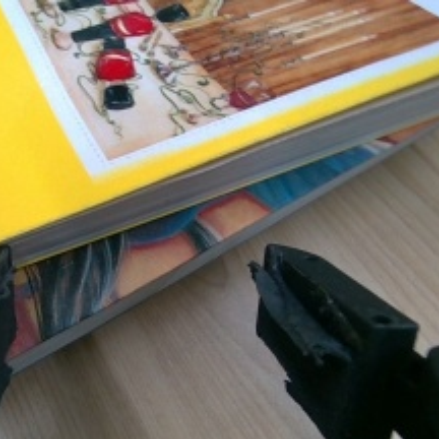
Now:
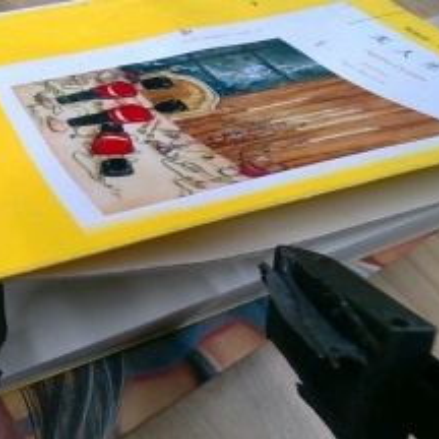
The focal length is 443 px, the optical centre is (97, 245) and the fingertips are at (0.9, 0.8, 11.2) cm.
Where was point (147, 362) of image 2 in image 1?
[146, 234]
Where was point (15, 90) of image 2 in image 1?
out of view
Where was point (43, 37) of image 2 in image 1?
out of view
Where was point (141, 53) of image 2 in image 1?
out of view
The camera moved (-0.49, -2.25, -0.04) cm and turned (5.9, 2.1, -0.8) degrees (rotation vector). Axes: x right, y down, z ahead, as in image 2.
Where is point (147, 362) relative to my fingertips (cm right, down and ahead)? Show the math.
In image 1: (146, 234)
Lens distortion: small
With the camera's turn undone = (146, 234) rotated by (-5.9, -2.1, 0.8) degrees = (130, 280)
Parallax in y = 280 - 362 = -82 px
Pixels from centre = 280 - 245 = 35 px
Depth = (focal length * move down - pixels from centre * move ahead) / parallax = (443 * (-2.25) - 35 * (-0.04)) / (-82) = (-996.75 - (-1.4)) / (-82) = -995.35 / (-82) = 12.1 cm
Right of the camera = (x - centre x) * depth / focal length = (147 - 97) * 12.1 / 443 = 1.4 cm
Down from the camera = (y - centre y) * depth / focal length = (362 - 245) * 12.1 / 443 = 3.2 cm
Offset = (right, down, depth) - fingertips = (1.4, 3.2, 12.1) - (0.9, 0.8, 11.2) = (0.5, 2.4, 0.9) cm
If I closed now, would that point be between the fingertips? no
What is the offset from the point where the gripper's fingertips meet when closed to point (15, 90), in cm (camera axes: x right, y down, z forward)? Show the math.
In image 1: out of view, so can't triangulate
Estimated depth ≈ 15.0 cm
Right of the camera = (x - centre x) * depth / focal length = (15 - 97) * 15.0 / 443 = -2.8 cm
Down from the camera = (y - centre y) * depth / focal length = (90 - 245) * 15.0 / 443 = -5.2 cm
Offset = (right, down, depth) - fingertips = (-2.8, -5.2, 15.0) - (0.9, 0.8, 11.2) = (-3.7, -6.0, 3.8) cm
If I closed now, would that point be between the fingertips? no
